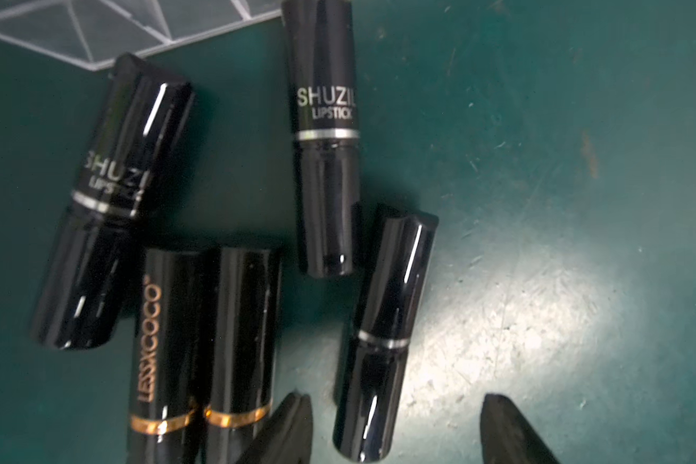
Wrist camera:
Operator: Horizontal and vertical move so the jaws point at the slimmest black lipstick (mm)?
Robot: left by 4; up by 12
